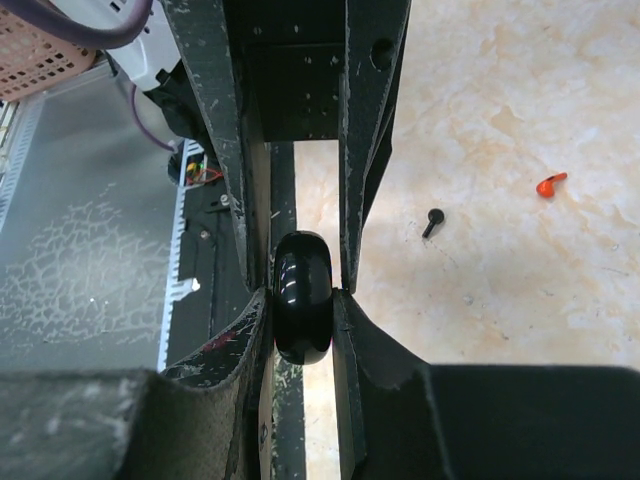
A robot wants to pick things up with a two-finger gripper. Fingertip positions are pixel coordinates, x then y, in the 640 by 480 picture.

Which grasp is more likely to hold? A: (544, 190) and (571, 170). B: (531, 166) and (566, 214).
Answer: B

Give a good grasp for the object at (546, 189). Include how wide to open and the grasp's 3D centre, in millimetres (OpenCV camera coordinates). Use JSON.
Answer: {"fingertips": [[541, 174], [566, 201]], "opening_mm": 36, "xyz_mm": [221, -53, 367]}

